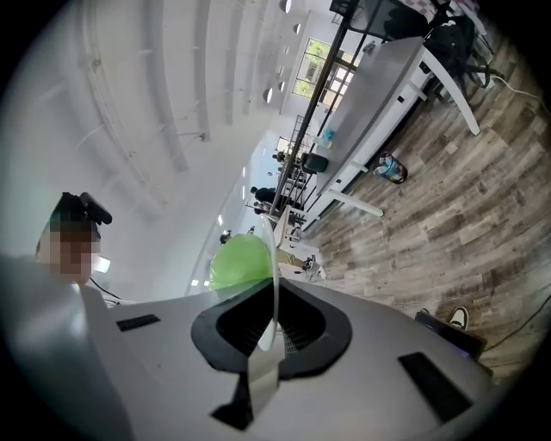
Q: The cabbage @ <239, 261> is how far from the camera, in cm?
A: approx. 10.6 cm
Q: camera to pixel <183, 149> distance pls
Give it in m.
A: approx. 2.549 m
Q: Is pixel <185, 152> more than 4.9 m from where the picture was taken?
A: no
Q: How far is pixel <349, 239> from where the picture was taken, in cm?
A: approx. 144.0 cm
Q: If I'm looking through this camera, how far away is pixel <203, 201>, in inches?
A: approx. 117.0 in
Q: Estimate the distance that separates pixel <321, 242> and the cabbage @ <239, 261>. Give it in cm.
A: approx. 223.4 cm
